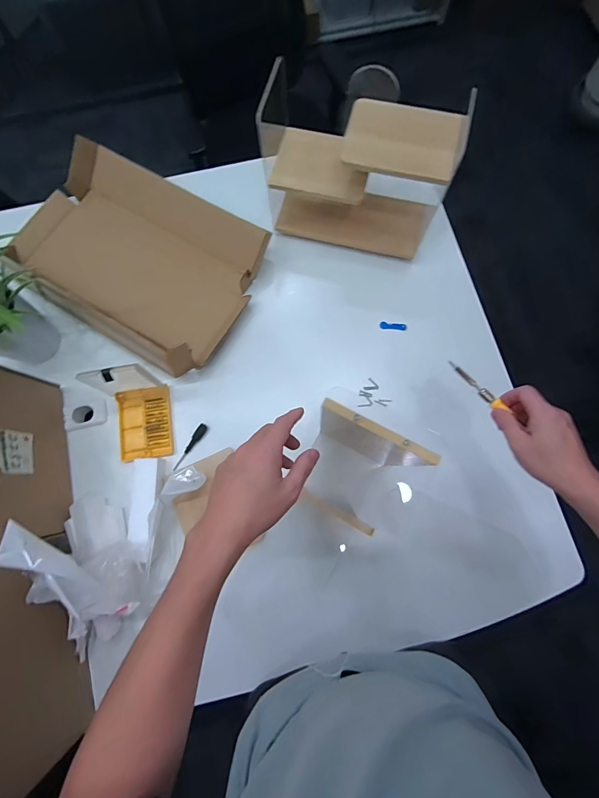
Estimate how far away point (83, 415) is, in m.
0.795
